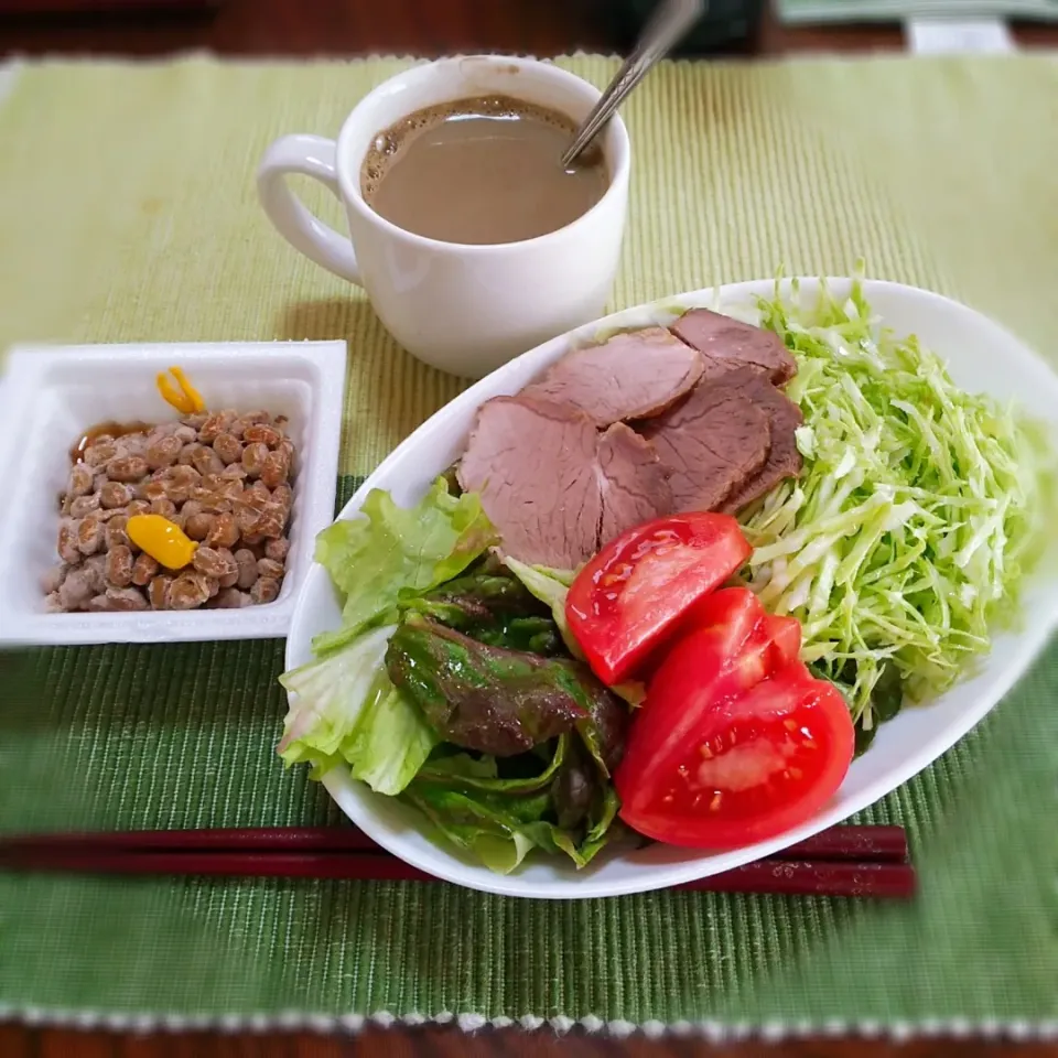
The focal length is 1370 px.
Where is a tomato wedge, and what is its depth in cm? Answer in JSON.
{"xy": [733, 734], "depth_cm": 36.8}
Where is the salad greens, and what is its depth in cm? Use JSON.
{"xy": [457, 686], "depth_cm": 36.9}
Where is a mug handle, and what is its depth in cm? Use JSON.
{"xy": [294, 209], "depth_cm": 47.8}
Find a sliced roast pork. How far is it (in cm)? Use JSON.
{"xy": [558, 478], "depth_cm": 42.8}
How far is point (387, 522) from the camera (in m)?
0.402
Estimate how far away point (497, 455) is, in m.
0.427
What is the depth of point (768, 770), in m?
0.367
